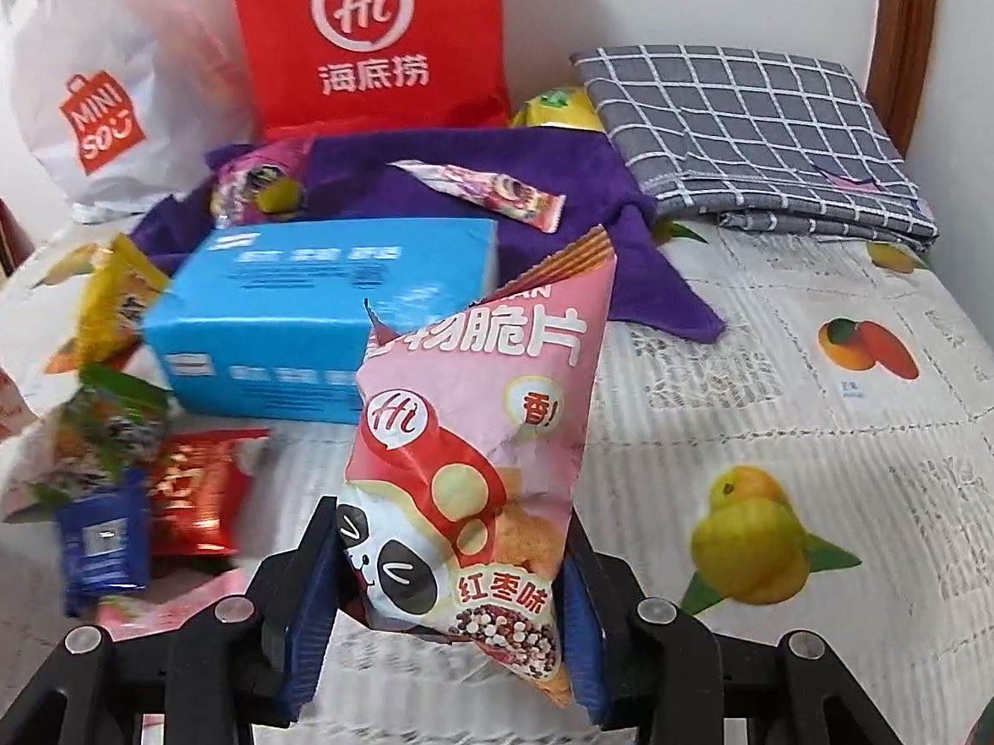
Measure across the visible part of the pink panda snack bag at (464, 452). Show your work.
Physical span ≈ 4.3 cm
Edges: (355, 441), (580, 465)
Apparent span = √((580 - 355)² + (465 - 441)²) = 226 px
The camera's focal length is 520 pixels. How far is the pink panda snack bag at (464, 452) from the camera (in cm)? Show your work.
Distance from the camera = focal length × physical span / apparent span = 520 × 4.3 / 226 = 9.9 cm
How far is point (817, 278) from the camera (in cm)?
29.0
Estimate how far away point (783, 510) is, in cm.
17.7
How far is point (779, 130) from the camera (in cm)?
37.6
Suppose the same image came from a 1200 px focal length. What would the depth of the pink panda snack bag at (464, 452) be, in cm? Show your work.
Distance from the camera = focal length × physical span / apparent span = 1200 × 4.3 / 226 = 22.8 cm
